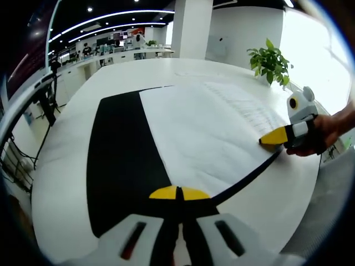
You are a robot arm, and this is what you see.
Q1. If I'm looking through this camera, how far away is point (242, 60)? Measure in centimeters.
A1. Around 207.3 centimeters

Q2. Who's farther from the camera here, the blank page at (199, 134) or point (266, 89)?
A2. Point (266, 89)

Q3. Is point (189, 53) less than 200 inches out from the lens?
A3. Yes

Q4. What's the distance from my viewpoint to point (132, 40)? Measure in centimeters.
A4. Around 305.2 centimeters

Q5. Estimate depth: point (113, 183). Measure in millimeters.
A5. Around 117 millimeters

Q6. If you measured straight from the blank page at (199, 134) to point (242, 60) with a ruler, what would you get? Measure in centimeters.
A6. Around 295.4 centimeters

